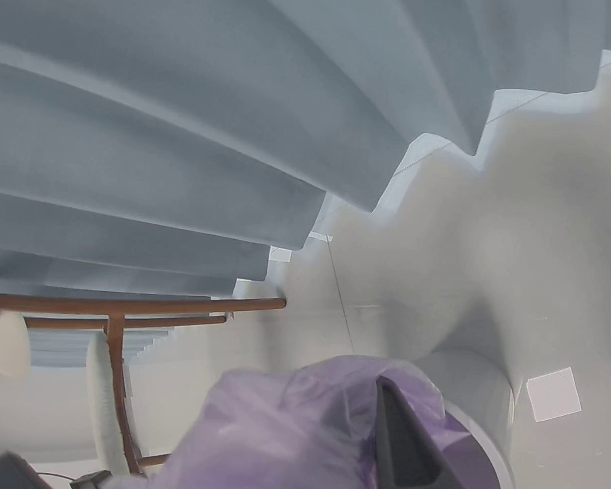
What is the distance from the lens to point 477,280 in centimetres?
34.3

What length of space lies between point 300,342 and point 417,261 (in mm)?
347

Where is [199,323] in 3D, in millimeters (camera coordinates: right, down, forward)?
(-369, 261, 863)

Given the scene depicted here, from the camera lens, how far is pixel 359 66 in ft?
0.855

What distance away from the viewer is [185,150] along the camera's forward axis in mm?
363

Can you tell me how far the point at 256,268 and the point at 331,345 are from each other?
0.272 meters

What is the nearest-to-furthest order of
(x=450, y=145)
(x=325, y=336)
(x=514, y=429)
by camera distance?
1. (x=514, y=429)
2. (x=450, y=145)
3. (x=325, y=336)

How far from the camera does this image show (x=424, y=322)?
1.307ft

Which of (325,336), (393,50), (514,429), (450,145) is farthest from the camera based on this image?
(325,336)

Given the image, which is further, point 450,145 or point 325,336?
point 325,336

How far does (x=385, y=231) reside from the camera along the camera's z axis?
0.482 m

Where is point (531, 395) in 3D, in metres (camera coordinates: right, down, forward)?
(0.315, 0.225, 0.248)

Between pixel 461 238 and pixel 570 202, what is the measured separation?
182 mm

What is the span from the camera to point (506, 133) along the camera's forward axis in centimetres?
32.7

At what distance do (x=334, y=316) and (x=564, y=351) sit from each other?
43.2 cm

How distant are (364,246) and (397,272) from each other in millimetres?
94

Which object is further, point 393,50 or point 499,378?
point 499,378

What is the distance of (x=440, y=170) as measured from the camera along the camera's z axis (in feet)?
1.348

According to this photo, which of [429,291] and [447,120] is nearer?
[447,120]

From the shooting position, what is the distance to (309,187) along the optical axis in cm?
52.1

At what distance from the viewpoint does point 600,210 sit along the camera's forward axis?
211 mm

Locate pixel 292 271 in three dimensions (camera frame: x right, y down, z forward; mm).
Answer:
(-34, 69, 670)

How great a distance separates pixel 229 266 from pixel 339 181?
0.362 meters
